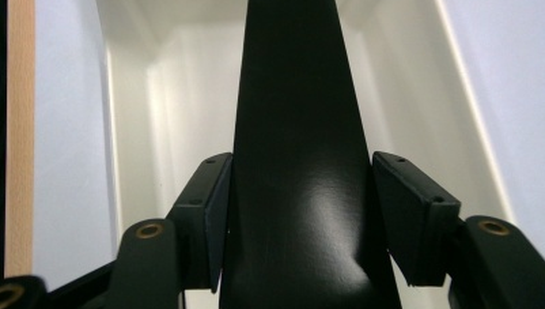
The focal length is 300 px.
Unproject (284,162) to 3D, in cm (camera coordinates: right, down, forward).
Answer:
(0.4, 0.3, 9.4)

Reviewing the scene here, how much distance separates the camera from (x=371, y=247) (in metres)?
0.082

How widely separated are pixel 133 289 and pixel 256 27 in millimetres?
124

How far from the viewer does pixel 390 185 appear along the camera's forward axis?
82mm

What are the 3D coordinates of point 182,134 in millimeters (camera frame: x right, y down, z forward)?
(-65, -15, 216)

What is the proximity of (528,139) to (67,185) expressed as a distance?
38.0 cm

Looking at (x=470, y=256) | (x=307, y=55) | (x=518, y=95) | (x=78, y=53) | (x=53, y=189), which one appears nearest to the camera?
(x=470, y=256)

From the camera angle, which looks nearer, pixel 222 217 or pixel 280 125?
pixel 222 217

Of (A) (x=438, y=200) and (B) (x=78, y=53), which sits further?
(B) (x=78, y=53)

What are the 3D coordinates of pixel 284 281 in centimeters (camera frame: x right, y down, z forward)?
(0.3, 3.3, 7.7)

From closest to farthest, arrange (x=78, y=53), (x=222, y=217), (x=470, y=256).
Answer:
(x=470, y=256) < (x=222, y=217) < (x=78, y=53)

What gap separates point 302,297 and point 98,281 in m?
0.047

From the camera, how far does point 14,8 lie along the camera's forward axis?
218 millimetres

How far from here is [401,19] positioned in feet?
0.676

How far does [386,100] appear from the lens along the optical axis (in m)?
0.235

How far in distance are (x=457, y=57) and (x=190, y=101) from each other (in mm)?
178

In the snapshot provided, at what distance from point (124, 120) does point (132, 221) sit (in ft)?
0.209

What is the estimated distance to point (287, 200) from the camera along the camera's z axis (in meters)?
0.089

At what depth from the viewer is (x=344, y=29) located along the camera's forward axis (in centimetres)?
25.4

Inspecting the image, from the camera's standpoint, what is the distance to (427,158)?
20.1 centimetres

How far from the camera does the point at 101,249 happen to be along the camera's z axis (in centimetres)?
19.6

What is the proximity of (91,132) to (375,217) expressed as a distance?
0.203m

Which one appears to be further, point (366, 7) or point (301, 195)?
point (366, 7)
